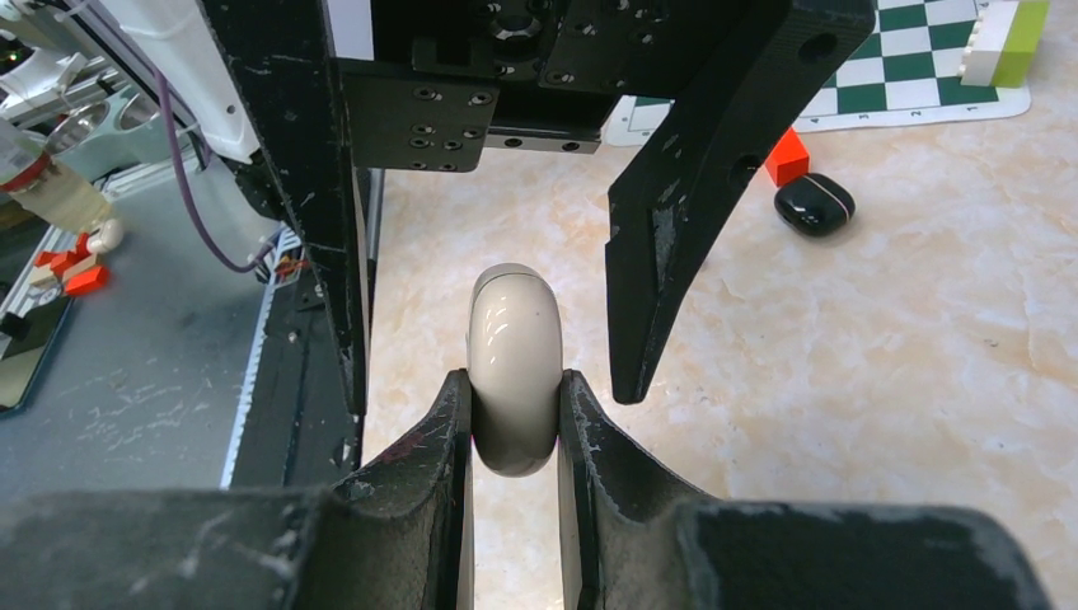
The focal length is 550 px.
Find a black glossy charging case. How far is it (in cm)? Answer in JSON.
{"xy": [814, 203], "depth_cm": 40.4}
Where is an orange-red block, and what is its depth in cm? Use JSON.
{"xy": [788, 156], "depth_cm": 43.1}
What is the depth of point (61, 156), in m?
0.884
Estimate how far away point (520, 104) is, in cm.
17.5
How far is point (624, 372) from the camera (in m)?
0.173
